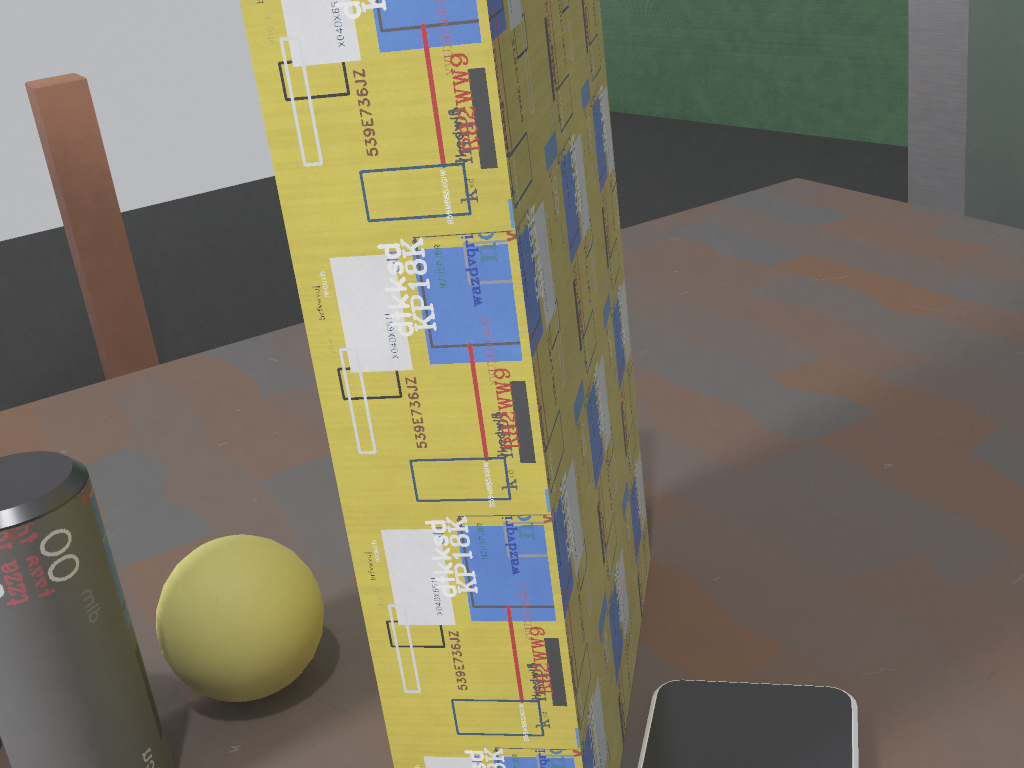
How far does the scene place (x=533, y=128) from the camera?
0.332m

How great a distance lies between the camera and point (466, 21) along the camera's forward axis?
28.5cm

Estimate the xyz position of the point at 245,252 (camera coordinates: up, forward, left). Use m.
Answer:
(0.423, 4.013, 0.857)

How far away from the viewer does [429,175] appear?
30.2cm

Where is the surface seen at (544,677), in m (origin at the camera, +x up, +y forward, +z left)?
(-0.084, 0.358, -0.009)

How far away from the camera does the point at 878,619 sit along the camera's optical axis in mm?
509

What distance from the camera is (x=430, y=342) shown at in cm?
32.0

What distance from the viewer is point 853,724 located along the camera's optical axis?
442 mm

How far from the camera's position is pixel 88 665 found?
1.382ft

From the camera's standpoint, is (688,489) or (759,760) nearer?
(759,760)

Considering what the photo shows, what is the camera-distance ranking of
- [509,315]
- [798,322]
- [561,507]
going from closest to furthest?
[509,315] → [561,507] → [798,322]

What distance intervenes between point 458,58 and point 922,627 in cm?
32.6

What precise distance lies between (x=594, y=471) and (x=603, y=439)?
0.085 feet

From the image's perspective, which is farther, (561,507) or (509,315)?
(561,507)

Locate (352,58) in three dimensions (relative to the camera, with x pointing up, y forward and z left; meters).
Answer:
(0.076, 0.293, 0.037)

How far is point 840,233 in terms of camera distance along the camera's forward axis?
38.11 inches

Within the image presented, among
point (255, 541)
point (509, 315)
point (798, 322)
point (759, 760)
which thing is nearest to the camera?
point (509, 315)

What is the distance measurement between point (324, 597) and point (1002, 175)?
1.744 m

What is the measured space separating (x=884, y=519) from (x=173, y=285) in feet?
11.267

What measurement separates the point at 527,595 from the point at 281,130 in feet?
0.465

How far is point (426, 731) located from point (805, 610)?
8.24 inches

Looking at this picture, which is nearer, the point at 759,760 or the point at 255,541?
the point at 759,760

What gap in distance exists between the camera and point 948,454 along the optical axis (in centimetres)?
62.8
